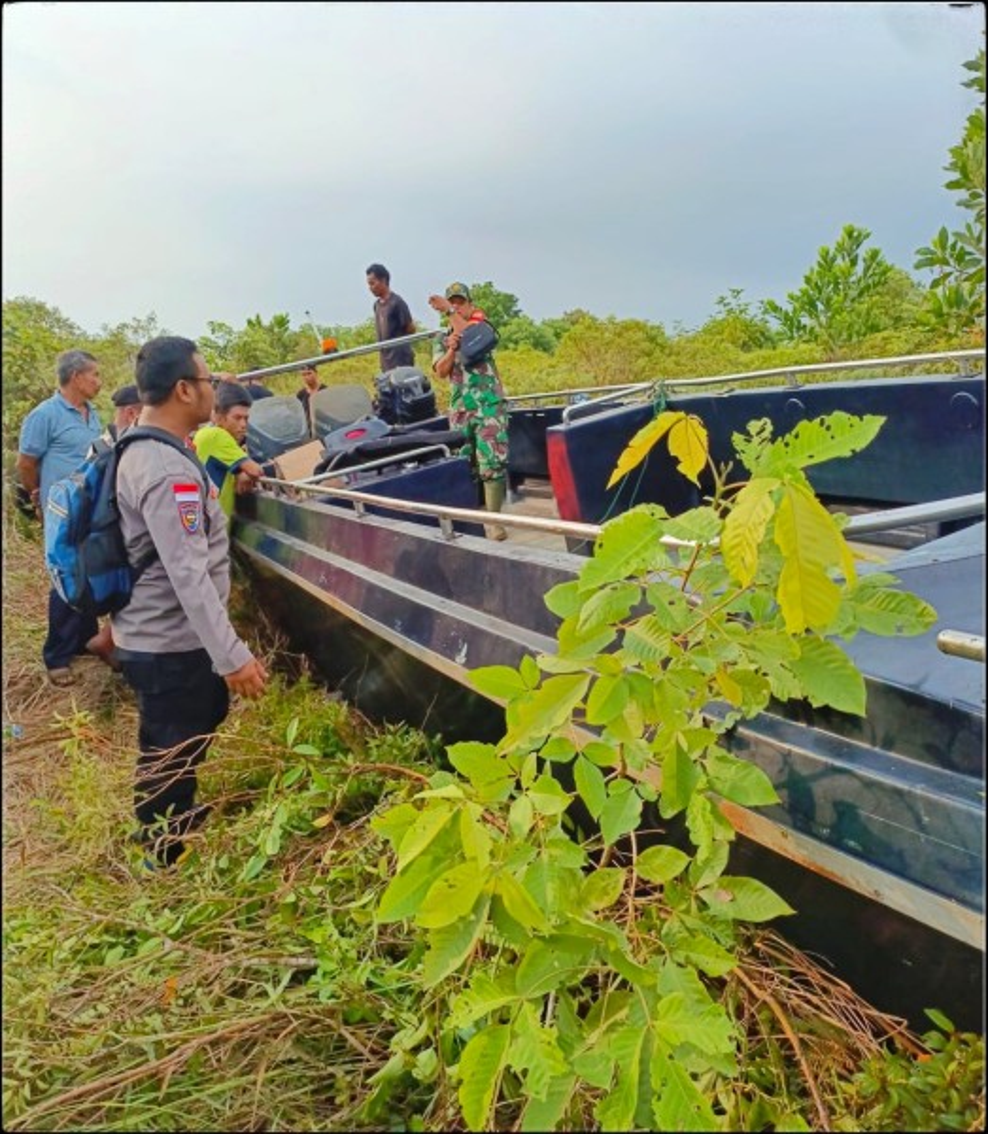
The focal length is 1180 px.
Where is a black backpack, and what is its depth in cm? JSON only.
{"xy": [97, 530], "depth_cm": 398.9}
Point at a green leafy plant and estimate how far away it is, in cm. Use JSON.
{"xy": [613, 753], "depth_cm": 253.8}
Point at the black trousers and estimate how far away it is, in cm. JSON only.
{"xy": [172, 738], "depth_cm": 430.0}
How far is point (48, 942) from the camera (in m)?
3.49
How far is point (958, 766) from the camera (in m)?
2.61
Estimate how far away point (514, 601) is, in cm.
369.6
